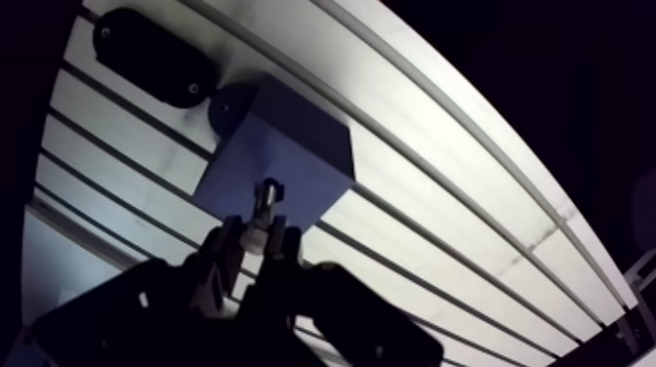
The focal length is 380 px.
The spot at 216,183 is 71 mm above the table.
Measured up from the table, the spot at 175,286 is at 183 mm.
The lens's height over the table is 253 mm.
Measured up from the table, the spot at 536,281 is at 0 mm.
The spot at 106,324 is 197 mm above the table.
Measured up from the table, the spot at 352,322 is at 186 mm.
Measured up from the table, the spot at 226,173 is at 71 mm.
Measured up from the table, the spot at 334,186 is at 70 mm.
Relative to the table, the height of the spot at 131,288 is 181 mm.
